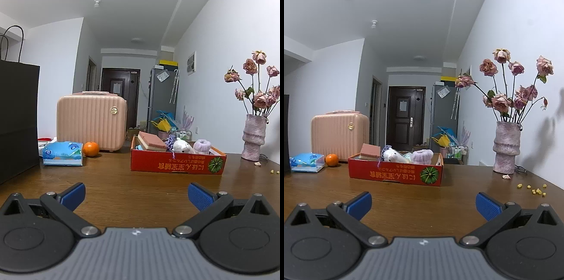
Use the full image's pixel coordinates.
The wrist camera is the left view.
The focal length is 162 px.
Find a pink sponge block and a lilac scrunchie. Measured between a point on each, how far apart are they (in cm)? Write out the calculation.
Pink sponge block: at (152, 141), depth ≈ 51.0 cm
Lilac scrunchie: at (202, 146), depth ≈ 51.5 cm
Gap across the image ≈ 17.3 cm
Depth gap = 51.5 - 51.0 = 0.5 cm
Distance = √(gap across the image² + depth gap²) = √(17.3² + 0.5²) = 17.3 cm
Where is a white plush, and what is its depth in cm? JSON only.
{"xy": [182, 146], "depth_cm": 47.7}
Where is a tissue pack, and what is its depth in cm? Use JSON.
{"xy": [63, 153], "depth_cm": 46.8}
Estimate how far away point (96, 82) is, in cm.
420.7
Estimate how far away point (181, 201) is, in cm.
34.2
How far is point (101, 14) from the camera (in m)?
2.212
